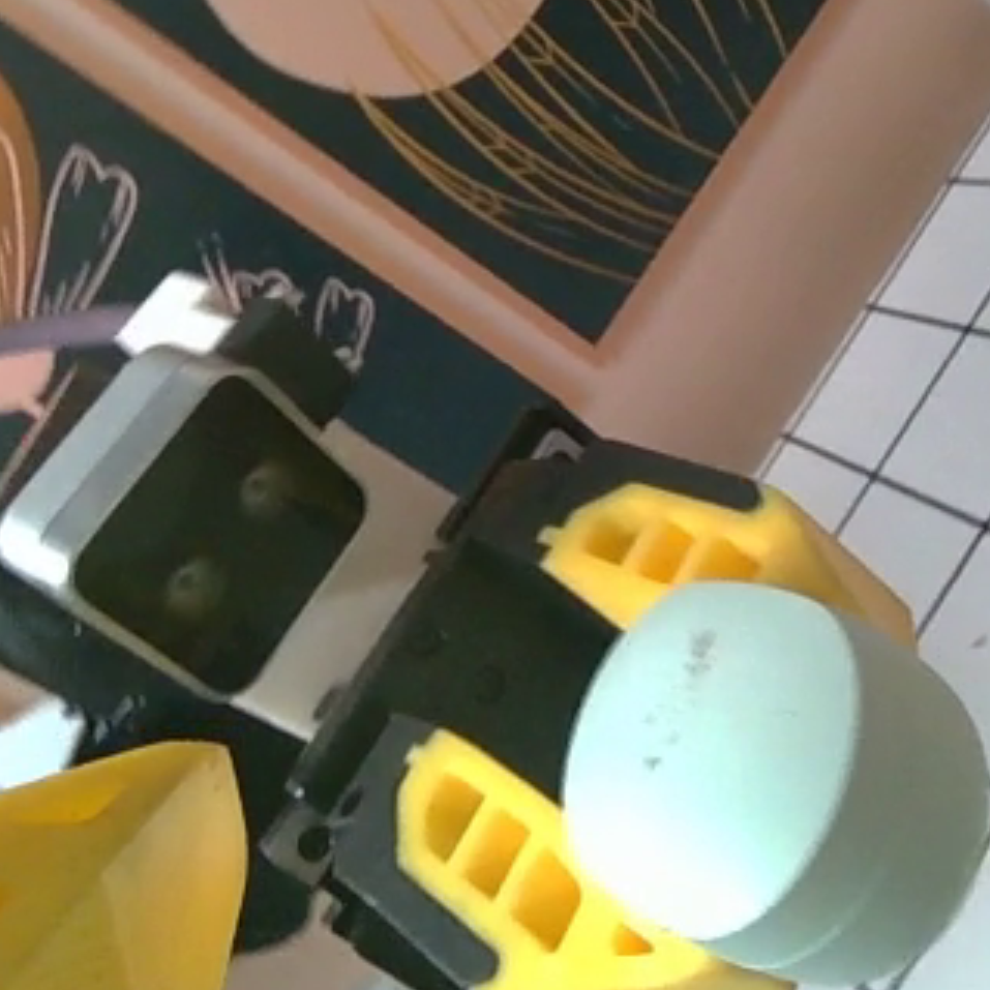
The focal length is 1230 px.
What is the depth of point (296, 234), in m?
0.75
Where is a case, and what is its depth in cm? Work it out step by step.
Location: (777, 783)
Edge pixels: (713, 952), (846, 615)
Size in pixels = sqrt((846 - 713)**2 + (952 - 615)**2) = 362 px
True size ~ 3.7 cm
Distance from the camera = focal length * true size / size in pixels = 1230 * 3.7 / 362 = 12.6 cm
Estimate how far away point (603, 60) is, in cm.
80.3
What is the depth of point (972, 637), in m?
0.57
